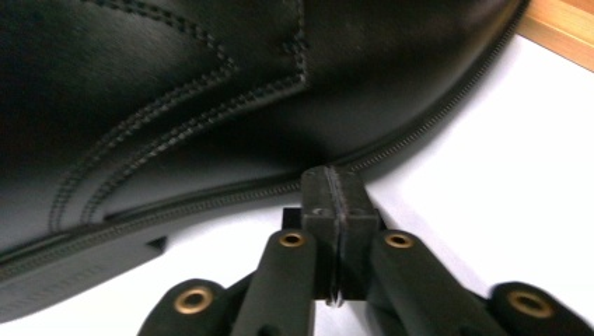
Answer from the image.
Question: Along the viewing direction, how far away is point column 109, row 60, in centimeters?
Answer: 7.7 centimeters

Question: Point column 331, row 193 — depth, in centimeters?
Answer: 8.2 centimeters

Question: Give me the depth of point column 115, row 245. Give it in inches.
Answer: 3.4 inches

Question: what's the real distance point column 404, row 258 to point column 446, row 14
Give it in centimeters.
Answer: 8.9 centimeters

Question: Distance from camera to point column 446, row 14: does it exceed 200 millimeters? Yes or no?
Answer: no

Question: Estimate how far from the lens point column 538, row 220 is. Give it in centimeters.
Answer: 10.7 centimeters

